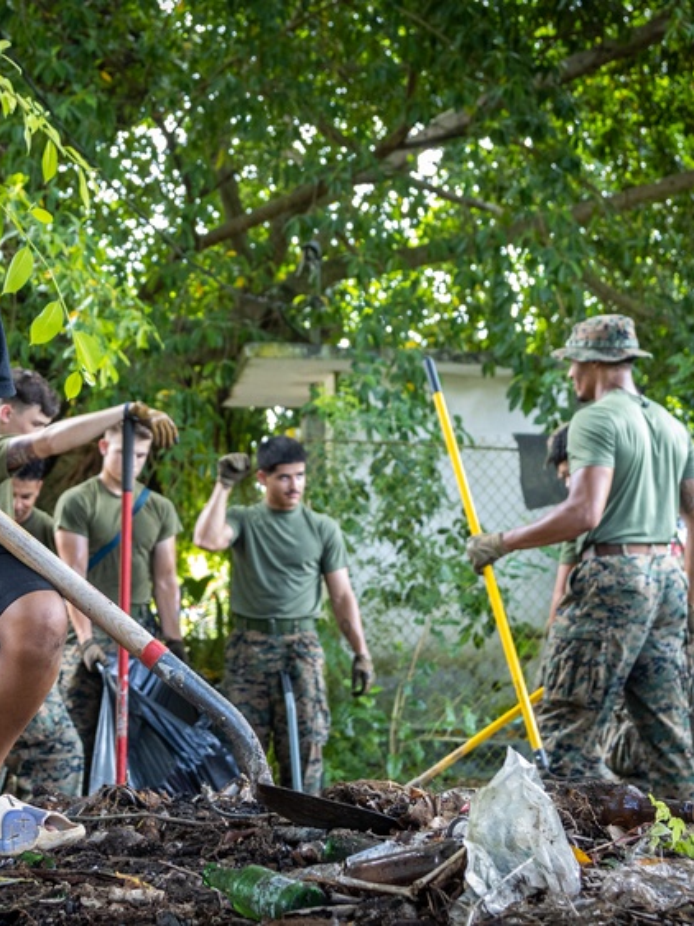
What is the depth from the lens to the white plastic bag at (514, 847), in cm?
275.4
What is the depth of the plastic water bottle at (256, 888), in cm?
272.5
